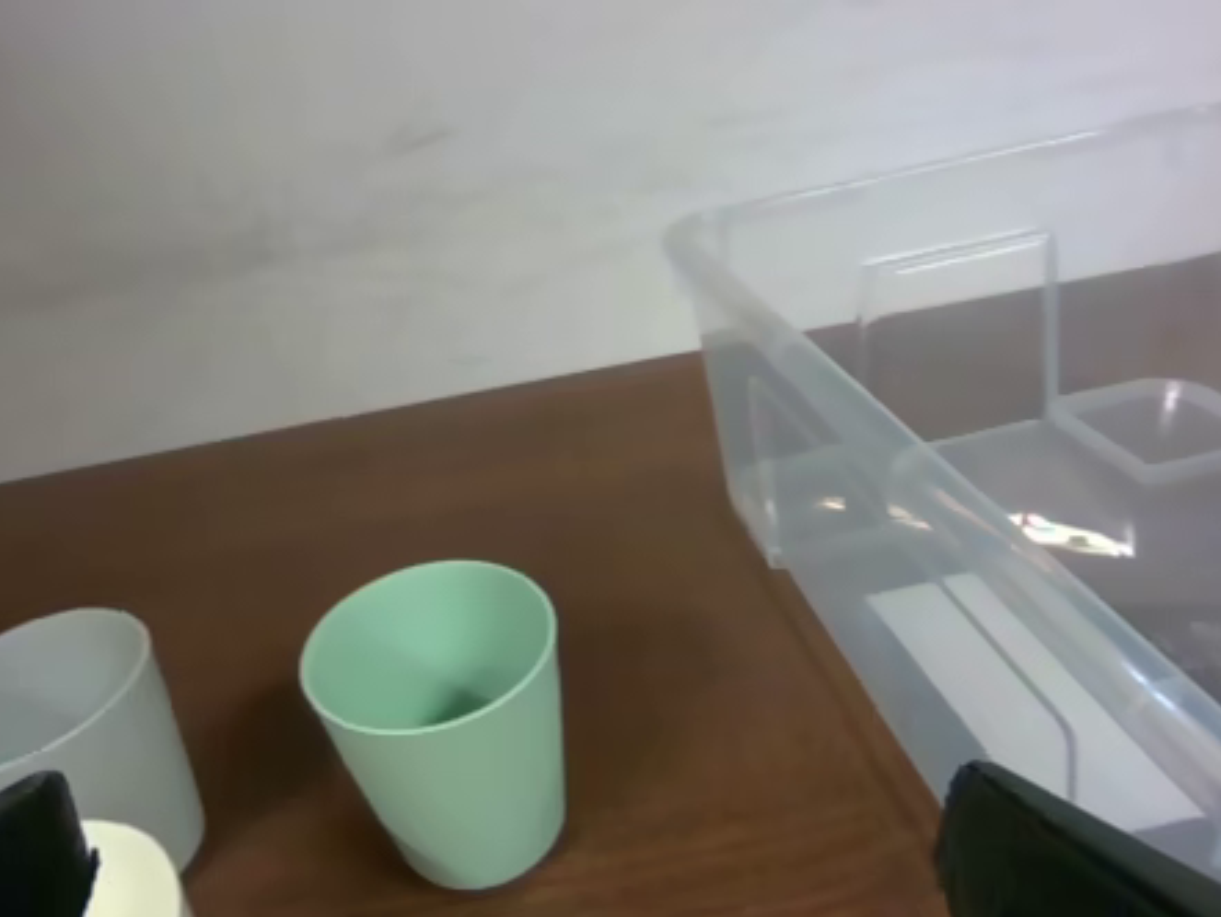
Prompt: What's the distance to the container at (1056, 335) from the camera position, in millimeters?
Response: Approx. 437 mm

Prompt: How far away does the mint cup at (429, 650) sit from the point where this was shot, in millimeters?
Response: Approx. 308 mm

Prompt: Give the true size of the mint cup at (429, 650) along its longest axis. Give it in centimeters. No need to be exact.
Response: Approx. 10 cm

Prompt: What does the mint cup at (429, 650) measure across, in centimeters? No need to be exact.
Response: Approx. 6 cm

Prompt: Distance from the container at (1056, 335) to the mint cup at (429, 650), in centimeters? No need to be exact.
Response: Approx. 35 cm

